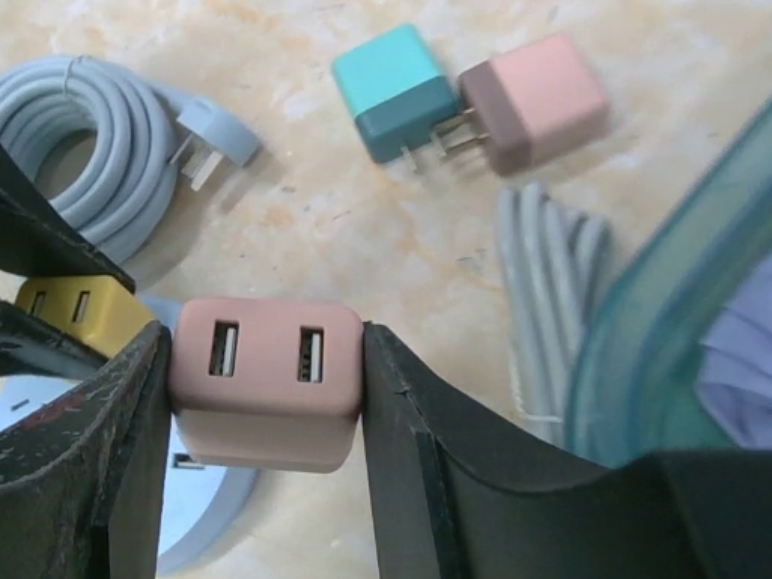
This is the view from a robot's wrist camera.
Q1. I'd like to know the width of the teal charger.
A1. approx. 4.1cm

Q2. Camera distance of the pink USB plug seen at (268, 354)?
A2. approx. 13.2cm

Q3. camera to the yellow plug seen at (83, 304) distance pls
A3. approx. 22.4cm

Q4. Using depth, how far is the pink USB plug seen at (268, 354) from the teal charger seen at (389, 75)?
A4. approx. 17.1cm

